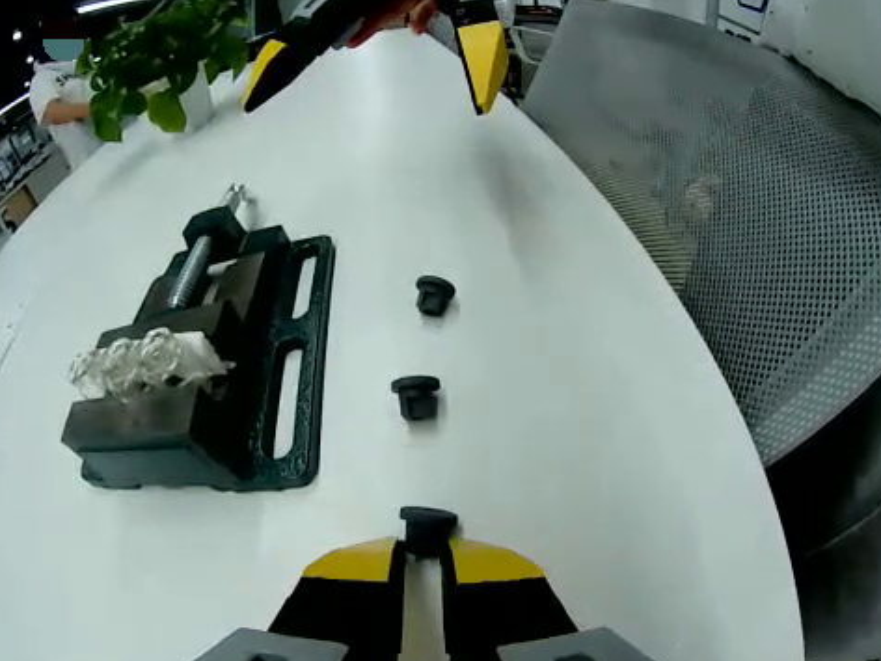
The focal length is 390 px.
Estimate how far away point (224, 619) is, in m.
0.111
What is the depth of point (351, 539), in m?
0.129
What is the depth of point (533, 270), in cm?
20.1
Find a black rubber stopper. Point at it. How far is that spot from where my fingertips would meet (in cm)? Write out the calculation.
Where the fingertips would meet: at (425, 557), depth ≈ 11.6 cm
Black rubber stopper: at (431, 526), depth ≈ 12.2 cm
Forward = object depth − fingertip depth = 12.2 − 11.6 = 0.6 cm
Right of the fingertips ≈ 0.2 cm
Down from the fingertips ≈ -0.8 cm
Total distance = √(forward² + right² + down²) = √(0.6² + 0.2² + (-0.8)²) = 1.0 cm
